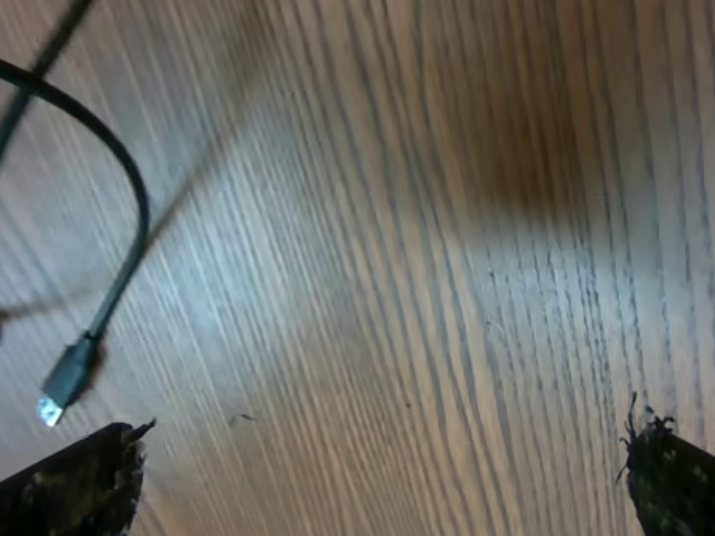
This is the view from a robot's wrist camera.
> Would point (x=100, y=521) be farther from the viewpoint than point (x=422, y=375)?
nope
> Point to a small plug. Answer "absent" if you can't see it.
(x=67, y=370)
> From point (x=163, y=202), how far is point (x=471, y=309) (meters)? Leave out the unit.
0.117
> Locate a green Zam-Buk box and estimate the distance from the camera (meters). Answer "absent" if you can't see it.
absent
